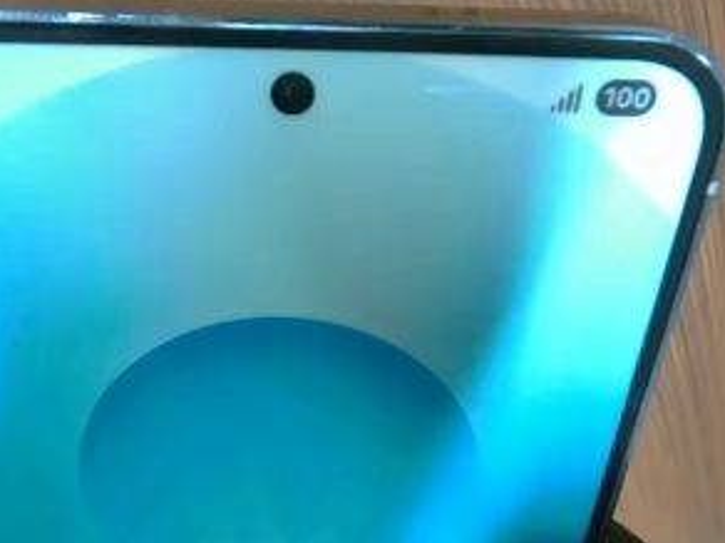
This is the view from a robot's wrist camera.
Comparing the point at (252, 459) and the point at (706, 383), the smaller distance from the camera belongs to the point at (252, 459).
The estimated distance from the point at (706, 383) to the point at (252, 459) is 9.0 in.
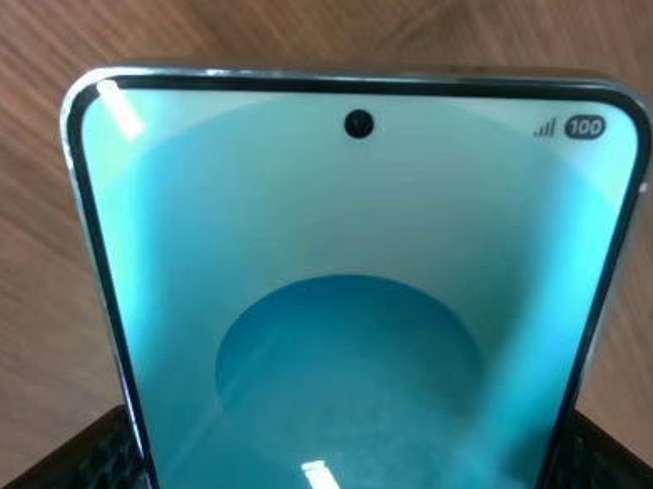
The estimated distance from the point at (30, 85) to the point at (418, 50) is 3.4 in.
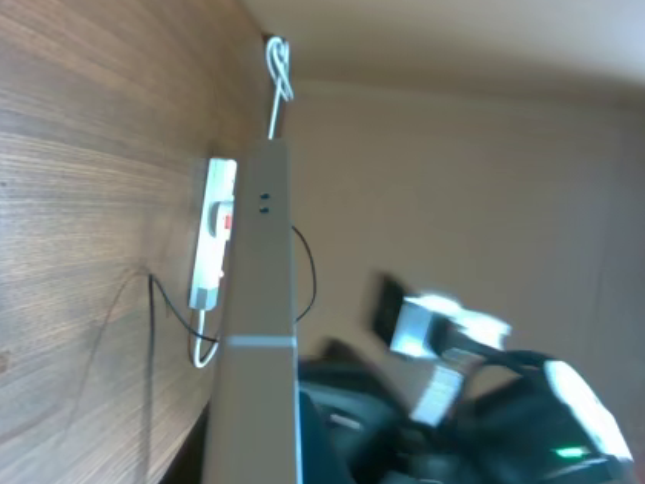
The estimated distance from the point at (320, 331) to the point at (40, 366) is 28.9 in.
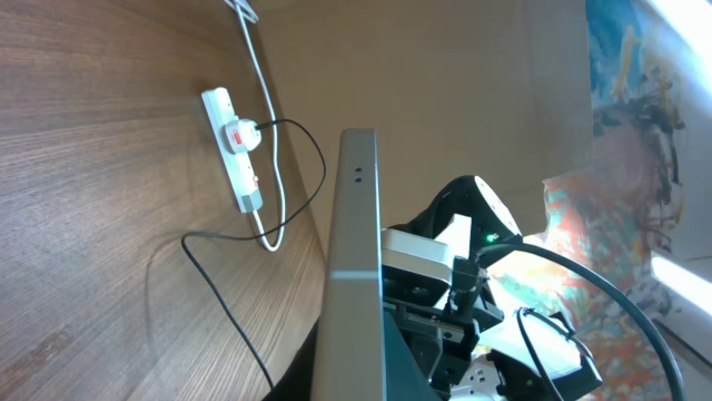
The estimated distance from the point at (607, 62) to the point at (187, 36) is 104.3 in.
